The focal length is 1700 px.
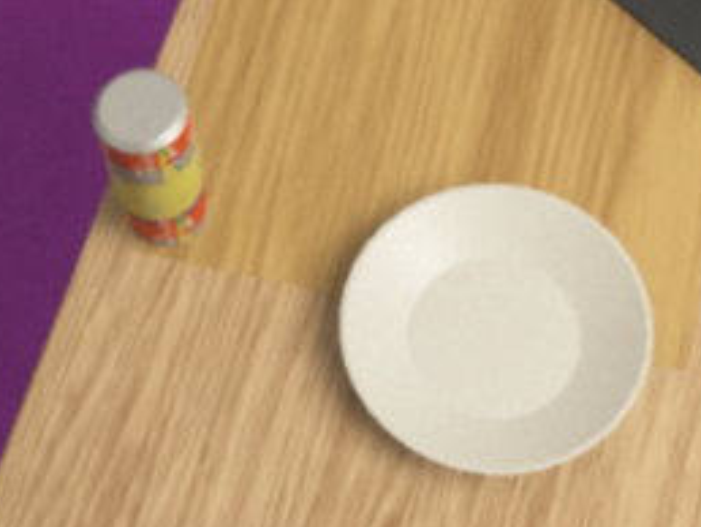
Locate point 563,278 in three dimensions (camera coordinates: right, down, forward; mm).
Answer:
(128, 9, 1029)

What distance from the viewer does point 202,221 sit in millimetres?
1043

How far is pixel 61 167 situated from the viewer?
2130 mm

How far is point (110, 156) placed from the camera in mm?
949

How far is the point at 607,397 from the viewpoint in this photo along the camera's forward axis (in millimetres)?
986

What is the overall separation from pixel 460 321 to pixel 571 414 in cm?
8.7

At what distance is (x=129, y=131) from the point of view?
3.049 ft

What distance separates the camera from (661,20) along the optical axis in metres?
1.099

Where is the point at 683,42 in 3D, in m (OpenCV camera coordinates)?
(0.213, -0.142, 1.092)

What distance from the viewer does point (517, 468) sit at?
3.157ft

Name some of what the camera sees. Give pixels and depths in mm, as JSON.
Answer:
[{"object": "can", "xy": [153, 156], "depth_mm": 935}, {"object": "plate", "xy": [495, 330], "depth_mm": 1018}]

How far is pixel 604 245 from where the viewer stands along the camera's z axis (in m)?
1.020
